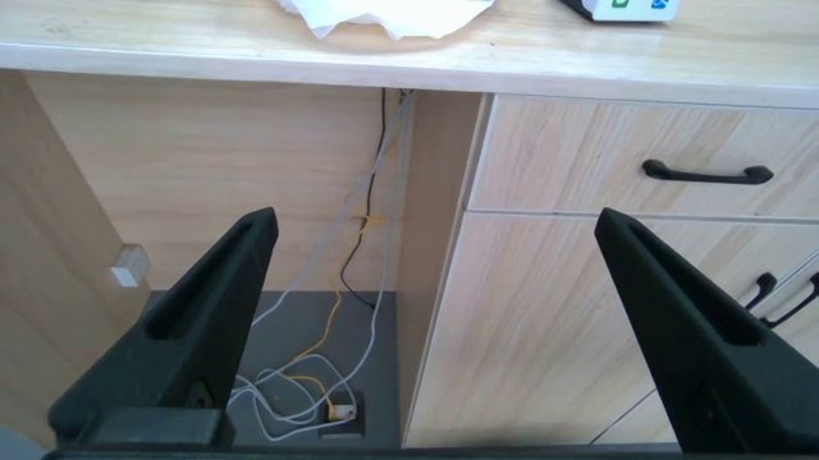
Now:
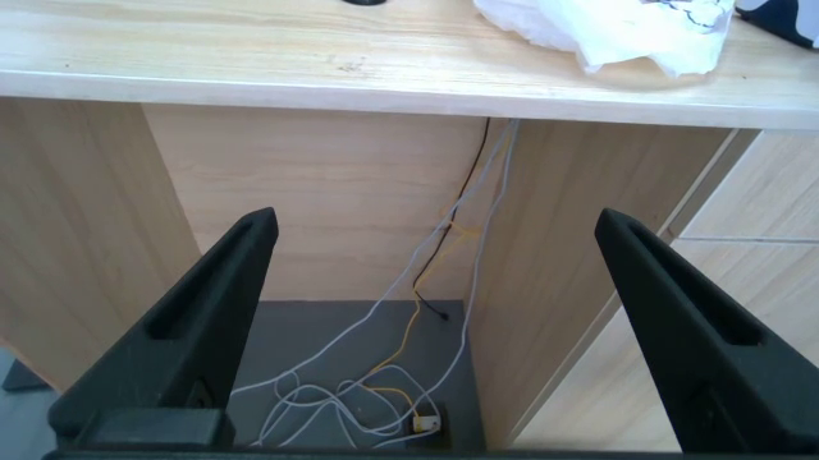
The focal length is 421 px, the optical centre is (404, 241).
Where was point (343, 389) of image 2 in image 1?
[262, 377]
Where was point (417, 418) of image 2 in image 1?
[332, 406]
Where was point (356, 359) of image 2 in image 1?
[279, 348]
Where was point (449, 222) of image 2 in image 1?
[366, 213]
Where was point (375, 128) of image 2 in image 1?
[271, 114]
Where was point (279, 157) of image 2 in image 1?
[181, 144]
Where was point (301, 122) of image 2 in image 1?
[196, 108]
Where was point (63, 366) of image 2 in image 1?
out of view
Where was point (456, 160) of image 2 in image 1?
[358, 147]
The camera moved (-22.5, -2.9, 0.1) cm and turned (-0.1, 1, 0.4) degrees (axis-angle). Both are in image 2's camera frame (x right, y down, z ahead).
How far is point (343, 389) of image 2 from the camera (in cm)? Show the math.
Match in image 1: (262, 377)
Lens distortion: small
Without the rotation = (262, 377) rotated by (0.1, -1, -0.4) degrees = (255, 378)
Parallax in x = 255 - 343 = -88 px
Pixels from centre = 255 - 404 = -149 px
Depth = (focal length × move right - pixels from centre × move ahead) / parallax = (421 × (-22.5) - (-149) × 0.1) / (-88) = (-9472.5 - (-14.9)) / (-88) = -9457.6 / (-88) = 107.5 cm
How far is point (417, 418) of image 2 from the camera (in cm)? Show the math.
Match in image 1: (332, 406)
Lens distortion: small
Without the rotation = (332, 406) rotated by (0.1, -1, -0.4) degrees = (326, 406)
Parallax in x = 326 - 417 = -91 px
Pixels from centre = 326 - 404 = -78 px
Depth = (focal length × move right - pixels from centre × move ahead) / parallax = (421 × (-22.5) - (-78) × 0.1) / (-91) = (-9472.5 - (-7.8)) / (-91) = -9464.7 / (-91) = 104.0 cm
